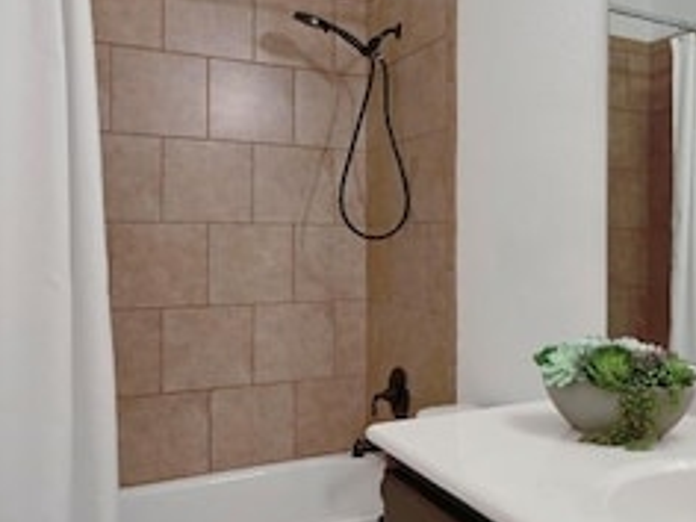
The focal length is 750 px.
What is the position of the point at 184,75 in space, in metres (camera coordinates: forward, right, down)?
(2.65, -0.47, -0.60)

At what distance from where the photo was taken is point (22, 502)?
2.11 meters

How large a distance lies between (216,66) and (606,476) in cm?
205

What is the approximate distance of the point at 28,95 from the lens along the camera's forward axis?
2.14 m

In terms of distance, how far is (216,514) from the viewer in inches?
100.0

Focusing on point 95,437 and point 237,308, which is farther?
point 237,308

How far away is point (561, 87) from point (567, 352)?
27.4 inches

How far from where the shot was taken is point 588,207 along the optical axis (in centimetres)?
158

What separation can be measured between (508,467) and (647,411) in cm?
25

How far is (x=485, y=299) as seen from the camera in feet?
6.63

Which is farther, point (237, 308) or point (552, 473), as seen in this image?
point (237, 308)

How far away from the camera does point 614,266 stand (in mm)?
1504

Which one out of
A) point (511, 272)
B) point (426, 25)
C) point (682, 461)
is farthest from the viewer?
point (426, 25)

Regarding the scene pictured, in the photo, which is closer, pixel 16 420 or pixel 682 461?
pixel 682 461

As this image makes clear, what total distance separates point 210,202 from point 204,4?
0.65 m

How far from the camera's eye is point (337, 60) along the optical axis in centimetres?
281

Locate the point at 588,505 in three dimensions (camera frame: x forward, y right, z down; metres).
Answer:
(0.93, 0.31, 0.31)

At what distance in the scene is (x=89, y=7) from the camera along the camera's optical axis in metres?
2.35

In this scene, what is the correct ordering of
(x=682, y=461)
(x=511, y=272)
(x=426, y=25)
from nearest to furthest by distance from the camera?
(x=682, y=461)
(x=511, y=272)
(x=426, y=25)

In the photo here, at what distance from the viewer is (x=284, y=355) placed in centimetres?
277

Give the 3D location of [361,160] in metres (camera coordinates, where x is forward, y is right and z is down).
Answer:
(2.84, 0.08, -0.37)

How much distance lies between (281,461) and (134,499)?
472 mm

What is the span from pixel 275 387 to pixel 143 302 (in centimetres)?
50
